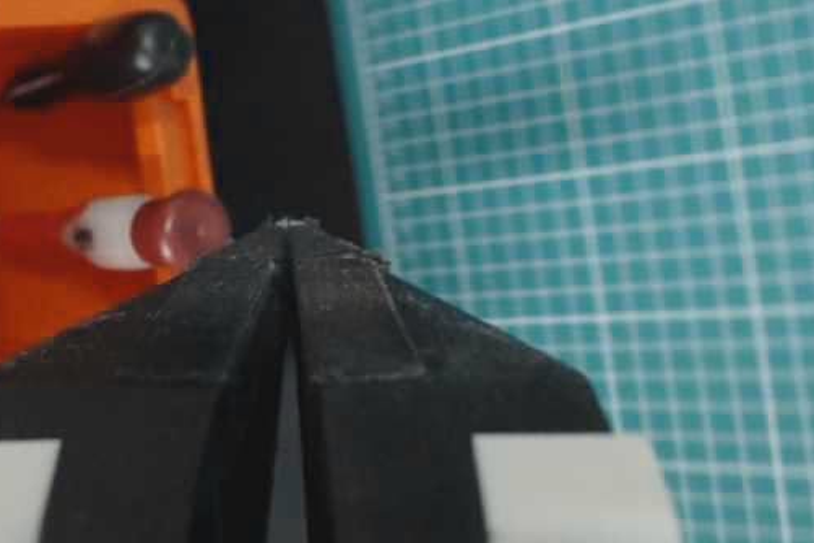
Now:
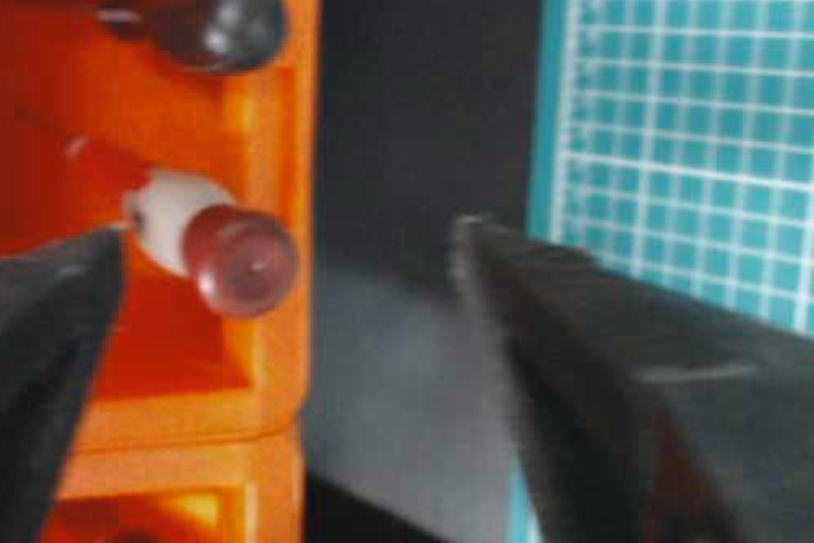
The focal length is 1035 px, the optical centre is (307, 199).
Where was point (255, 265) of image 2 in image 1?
[200, 231]
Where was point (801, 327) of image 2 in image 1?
[595, 282]
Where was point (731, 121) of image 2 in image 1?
[504, 138]
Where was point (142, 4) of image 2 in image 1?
[61, 64]
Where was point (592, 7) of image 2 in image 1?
[379, 77]
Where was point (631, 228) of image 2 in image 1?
[450, 242]
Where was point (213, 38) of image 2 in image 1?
[136, 60]
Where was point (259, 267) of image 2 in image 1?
[202, 233]
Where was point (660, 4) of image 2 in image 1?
[430, 63]
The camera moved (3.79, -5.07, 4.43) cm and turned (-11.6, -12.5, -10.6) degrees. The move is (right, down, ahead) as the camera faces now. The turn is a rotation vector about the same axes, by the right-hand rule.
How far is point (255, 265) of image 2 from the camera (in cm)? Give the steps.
In image 1: (200, 231)
Lens distortion: small
Without the rotation = (200, 231) rotated by (11.6, 12.5, 10.6) degrees = (442, 20)
Disparity in y = 20 - 265 = -245 px
Pixels from centre = 20 - 199 = -179 px
Depth = (focal length × move down - pixels from centre × move ahead) / disparity = (1035 × (-5.07) - (-179) × 4.43) / (-245) = (-5247.45 - (-792.97)) / (-245) = -4454.48 / (-245) = 18.2 cm
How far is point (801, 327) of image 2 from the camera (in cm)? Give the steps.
In image 1: (595, 282)
Lens distortion: small
Without the rotation = (595, 282) rotated by (11.6, 12.5, 10.6) degrees = (855, 149)
Disparity in y = 149 - 327 = -178 px
Pixels from centre = 149 - 199 = -50 px
Depth = (focal length × move down - pixels from centre × move ahead) / disparity = (1035 × (-5.07) - (-50) × 4.43) / (-178) = (-5247.45 - (-221.5)) / (-178) = -5025.95 / (-178) = 28.2 cm
